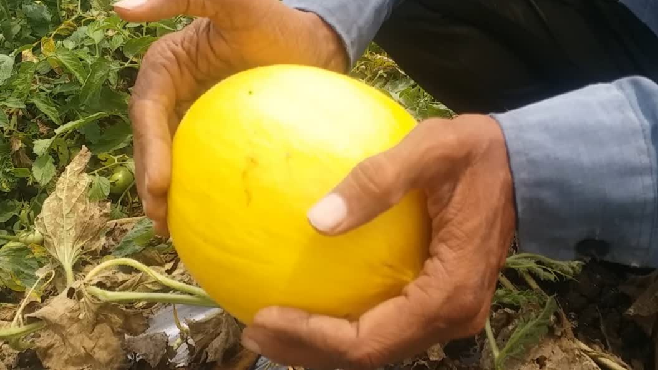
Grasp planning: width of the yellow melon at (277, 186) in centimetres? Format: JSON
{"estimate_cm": 13.2}
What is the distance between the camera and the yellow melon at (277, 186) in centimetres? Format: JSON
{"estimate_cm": 48.7}
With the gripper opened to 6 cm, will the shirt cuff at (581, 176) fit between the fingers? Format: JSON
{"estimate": false}
